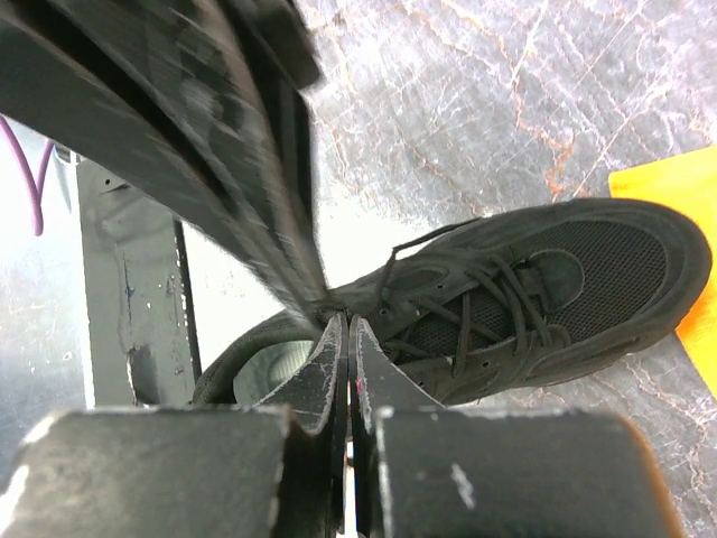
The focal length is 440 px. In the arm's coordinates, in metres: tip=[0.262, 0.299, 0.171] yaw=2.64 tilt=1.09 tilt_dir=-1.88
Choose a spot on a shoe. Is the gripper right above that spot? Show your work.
Shoe: pixel (536, 296)
Spot straight below the gripper: (393, 337)
Error right in the image ≈ 0.062 m
Error up in the image ≈ 0.018 m
Image right, in the arm's axes = (cos(yaw), sin(yaw)) = (cos(2.64), sin(2.64)) = (-0.877, 0.481)
Image up, in the arm's axes = (-sin(yaw), cos(yaw)) = (-0.481, -0.877)
Move = error right × image right + error up × image up = 0.062 × (-0.877, 0.481) + 0.018 × (-0.481, -0.877) = (-0.063, 0.014) m
New position = tip + move = (0.262, 0.299) + (-0.063, 0.014) = (0.199, 0.313) m
Distance to move = √((-0.063)² + 0.014²) = 0.065 m
Lined up (within 0.02 m)? 0.065 ≥ 0.02, so no
